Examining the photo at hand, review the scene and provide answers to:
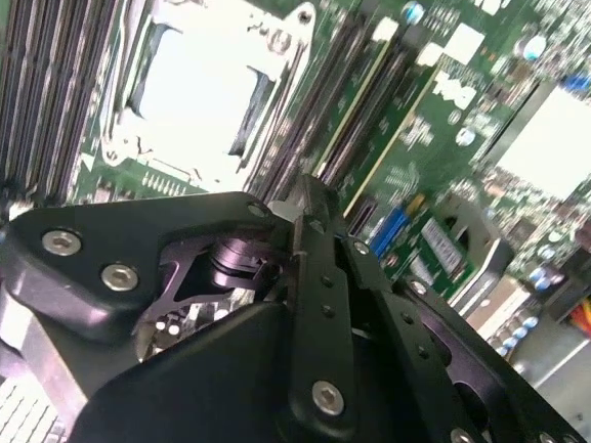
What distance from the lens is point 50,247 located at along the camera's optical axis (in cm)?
7.0

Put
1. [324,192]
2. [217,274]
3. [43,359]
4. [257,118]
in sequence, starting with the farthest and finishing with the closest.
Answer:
[257,118] → [324,192] → [217,274] → [43,359]

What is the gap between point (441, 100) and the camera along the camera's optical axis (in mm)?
187

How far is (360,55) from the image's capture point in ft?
0.572

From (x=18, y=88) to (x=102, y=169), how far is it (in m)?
0.049

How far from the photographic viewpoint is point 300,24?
6.61 inches

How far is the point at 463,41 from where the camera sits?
0.175m

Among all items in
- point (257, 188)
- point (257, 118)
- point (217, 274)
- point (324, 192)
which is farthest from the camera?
point (257, 188)

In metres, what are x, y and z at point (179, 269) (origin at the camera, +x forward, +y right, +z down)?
(0.101, -0.029, 0.012)

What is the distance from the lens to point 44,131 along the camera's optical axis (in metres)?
0.185

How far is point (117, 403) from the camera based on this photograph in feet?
0.180

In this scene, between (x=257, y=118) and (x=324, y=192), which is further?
(x=257, y=118)

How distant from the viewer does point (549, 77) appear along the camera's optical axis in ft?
0.600

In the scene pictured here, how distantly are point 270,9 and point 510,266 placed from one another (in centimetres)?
18.7

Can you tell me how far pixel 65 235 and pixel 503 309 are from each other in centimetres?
22.6

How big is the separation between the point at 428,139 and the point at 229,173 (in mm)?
97

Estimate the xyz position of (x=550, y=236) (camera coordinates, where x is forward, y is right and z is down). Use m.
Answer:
(0.224, 0.140, 0.008)

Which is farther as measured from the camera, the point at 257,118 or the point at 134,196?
the point at 134,196

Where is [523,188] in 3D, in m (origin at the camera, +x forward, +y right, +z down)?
(0.210, 0.117, -0.017)

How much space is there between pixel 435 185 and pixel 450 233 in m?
0.045

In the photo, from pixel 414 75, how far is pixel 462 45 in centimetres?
3.2

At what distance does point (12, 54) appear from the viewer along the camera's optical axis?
169mm
